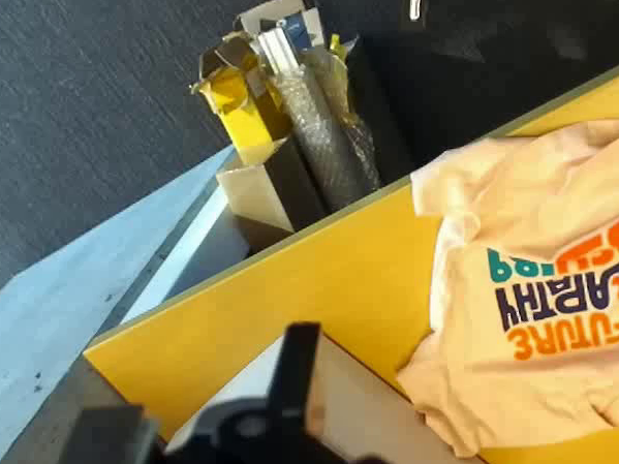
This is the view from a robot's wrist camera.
1. What's the distance from my viewpoint to the spot at pixel (65, 341) in centimeters?
113.6 centimetres
2. Estimate the camera's range to the spot at pixel (49, 347). Use centimeters.
117.5 centimetres
3. From where this photo was taken, how far away is the spot at pixel (307, 161) in centimeters?
129.5 centimetres
4. Need the farther of the spot at pixel (251, 125) and the spot at pixel (425, 434) from the camera.
the spot at pixel (251, 125)
5. From the camera, how far is the spot at pixel (33, 194) in centimeters?
178.1 centimetres
